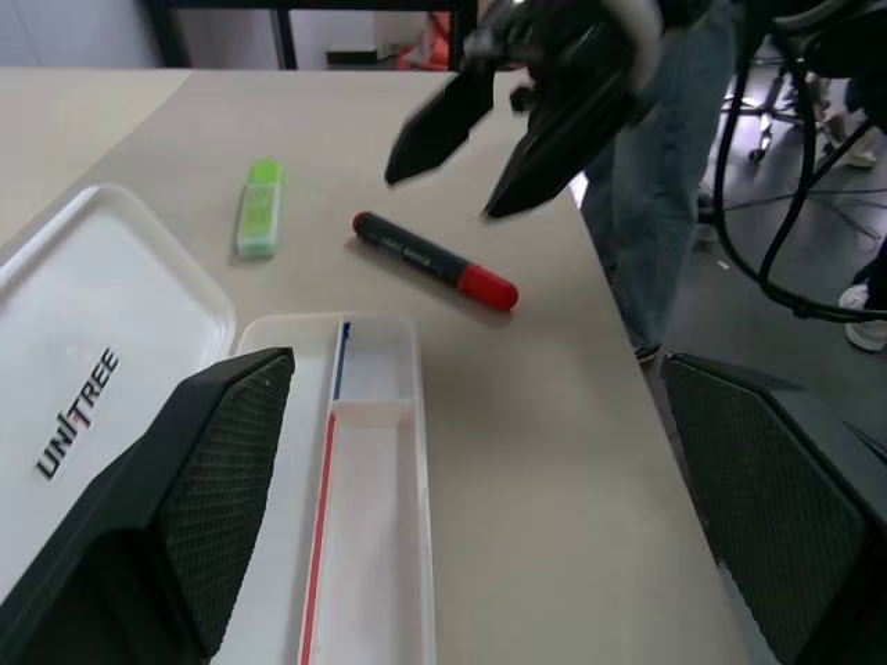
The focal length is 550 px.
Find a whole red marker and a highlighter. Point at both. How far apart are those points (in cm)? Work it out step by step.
Whole red marker: pixel (434, 261), depth ≈ 31.8 cm
Highlighter: pixel (259, 208), depth ≈ 36.4 cm
Difference in the image plane ≈ 12.3 cm
Depth difference = 36.4 - 31.8 = 4.6 cm
Distance = sqrt(difference in the image plane^2 + depth difference^2) = sqrt(12.3^2 + 4.6^2) = 13.1 cm
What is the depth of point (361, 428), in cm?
23.3
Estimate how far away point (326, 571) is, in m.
0.184
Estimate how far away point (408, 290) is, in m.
0.322
